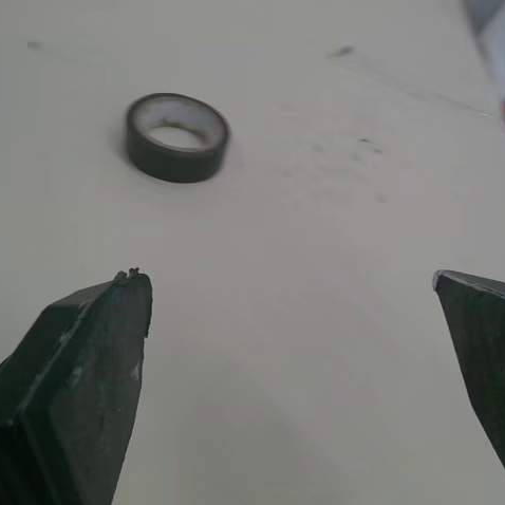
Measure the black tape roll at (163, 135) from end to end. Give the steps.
Physical size ≈ 4.8 cm
Opposite edges: (127, 126), (224, 150)
Apparent size = √((224 − 127)² + (150 − 126)²) = 100 px
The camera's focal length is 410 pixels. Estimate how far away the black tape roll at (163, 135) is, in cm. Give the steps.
Depth = focal length × physical size / apparent size = 410 × 4.8 / 100 = 19.7 cm
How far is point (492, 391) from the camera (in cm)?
7.5
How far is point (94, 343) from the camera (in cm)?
6.6
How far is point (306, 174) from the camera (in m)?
0.251
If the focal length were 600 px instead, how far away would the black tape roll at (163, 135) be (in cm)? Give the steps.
Depth = focal length × physical size / apparent size = 600 × 4.8 / 100 = 28.8 cm
